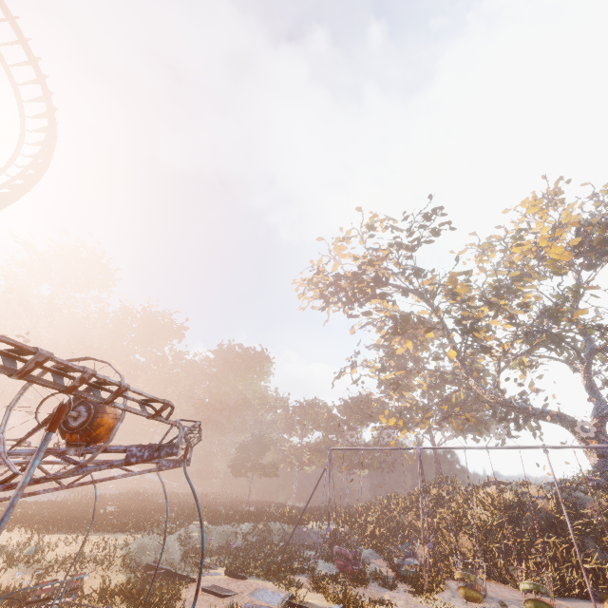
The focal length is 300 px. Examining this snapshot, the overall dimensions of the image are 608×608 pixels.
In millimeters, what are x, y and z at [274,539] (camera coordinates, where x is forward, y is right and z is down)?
(22828, -2247, 17656)

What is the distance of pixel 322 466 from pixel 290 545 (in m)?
34.8

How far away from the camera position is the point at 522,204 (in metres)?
36.4

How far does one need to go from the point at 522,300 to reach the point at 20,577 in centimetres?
3289

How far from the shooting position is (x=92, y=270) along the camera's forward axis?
61312 mm

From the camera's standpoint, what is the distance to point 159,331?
224 ft

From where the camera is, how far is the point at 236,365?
2266 inches

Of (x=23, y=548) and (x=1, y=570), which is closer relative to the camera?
(x=1, y=570)

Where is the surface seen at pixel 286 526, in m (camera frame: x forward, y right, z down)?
(23.38, -1.35, 17.13)

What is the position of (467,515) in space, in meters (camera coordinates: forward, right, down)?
(21.42, 11.55, 14.89)

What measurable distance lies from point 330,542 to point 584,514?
1624cm

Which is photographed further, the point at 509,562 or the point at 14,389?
the point at 14,389

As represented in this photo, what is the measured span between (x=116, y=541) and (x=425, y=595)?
1402cm

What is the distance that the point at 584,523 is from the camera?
1773 centimetres

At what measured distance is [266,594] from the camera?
39.5 feet

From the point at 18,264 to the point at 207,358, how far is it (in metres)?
41.7

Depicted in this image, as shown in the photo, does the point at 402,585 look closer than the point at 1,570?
No

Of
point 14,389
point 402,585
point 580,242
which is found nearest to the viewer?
point 402,585

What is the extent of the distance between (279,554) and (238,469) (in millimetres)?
23784

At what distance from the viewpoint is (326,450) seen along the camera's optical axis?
2125 inches

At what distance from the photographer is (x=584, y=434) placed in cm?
1399

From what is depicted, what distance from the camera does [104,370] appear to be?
5319cm

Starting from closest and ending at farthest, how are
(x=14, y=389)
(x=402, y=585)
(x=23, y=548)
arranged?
(x=23, y=548), (x=402, y=585), (x=14, y=389)
